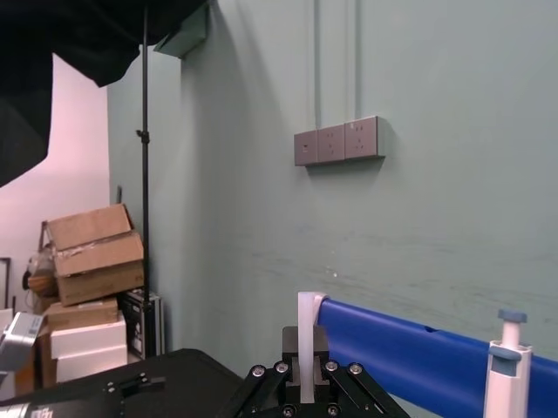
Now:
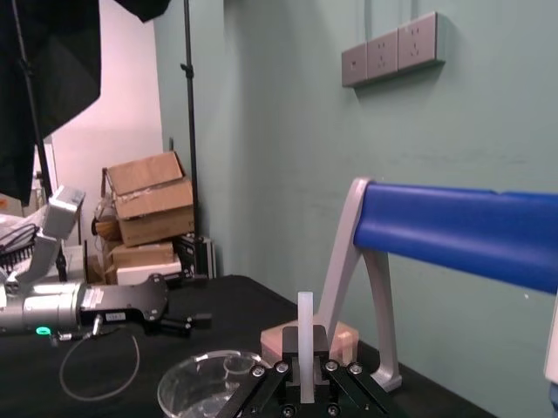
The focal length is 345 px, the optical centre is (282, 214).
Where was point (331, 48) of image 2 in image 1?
[284, 129]
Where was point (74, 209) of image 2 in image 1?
[34, 342]
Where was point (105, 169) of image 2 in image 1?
[44, 222]
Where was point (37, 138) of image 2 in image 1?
out of view
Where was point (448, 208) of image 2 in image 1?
[394, 338]
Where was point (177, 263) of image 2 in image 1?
[121, 322]
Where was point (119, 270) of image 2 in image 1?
[53, 333]
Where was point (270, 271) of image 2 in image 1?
[222, 333]
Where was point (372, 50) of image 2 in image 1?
[322, 138]
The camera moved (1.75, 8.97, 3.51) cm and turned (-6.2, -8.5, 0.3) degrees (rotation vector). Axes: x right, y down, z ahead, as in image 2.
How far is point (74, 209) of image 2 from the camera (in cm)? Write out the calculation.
Same point in image 1: (34, 342)
Lens distortion: small
With the camera's turn undone = (34, 342) rotated by (6.2, 8.5, -0.3) degrees = (111, 293)
Parallax in y = 293 - 209 = 84 px
Pixels from centre = 293 - 214 = 79 px
Depth = (focal length * move down - pixels from centre * move ahead) / parallax = (345 * 8.97 - 79 * 3.51) / 84 = (3094.65 - 277.29) / 84 = 2817.36 / 84 = 33.5 cm
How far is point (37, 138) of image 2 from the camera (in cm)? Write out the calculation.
Same point in image 1: out of view, so can't triangulate
Depth by eye ≈ 104.0 cm
